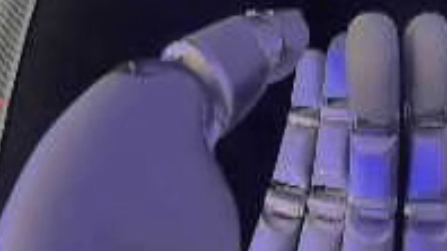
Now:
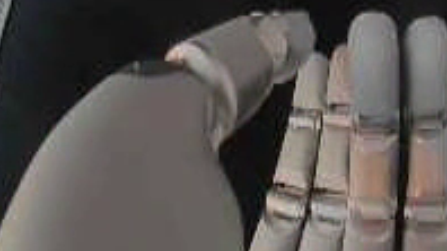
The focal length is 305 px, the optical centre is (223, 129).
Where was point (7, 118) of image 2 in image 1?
[32, 117]
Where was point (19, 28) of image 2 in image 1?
[43, 28]
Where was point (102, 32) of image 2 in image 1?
[127, 31]
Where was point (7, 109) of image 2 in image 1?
[32, 108]
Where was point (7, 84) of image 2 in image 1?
[32, 83]
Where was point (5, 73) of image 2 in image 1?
[29, 72]
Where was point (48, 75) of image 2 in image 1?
[73, 74]
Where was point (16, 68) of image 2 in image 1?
[41, 68]
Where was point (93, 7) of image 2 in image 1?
[118, 7]
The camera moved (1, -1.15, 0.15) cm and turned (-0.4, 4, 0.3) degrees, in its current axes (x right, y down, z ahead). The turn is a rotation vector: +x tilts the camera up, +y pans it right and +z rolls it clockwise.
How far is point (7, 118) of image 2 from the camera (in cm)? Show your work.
In image 1: (32, 117)
Lens distortion: too large to triangulate
Depth by eye ≈ 121.8 cm
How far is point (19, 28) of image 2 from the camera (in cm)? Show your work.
In image 1: (43, 28)
Lens distortion: too large to triangulate
Depth by eye ≈ 131.4 cm
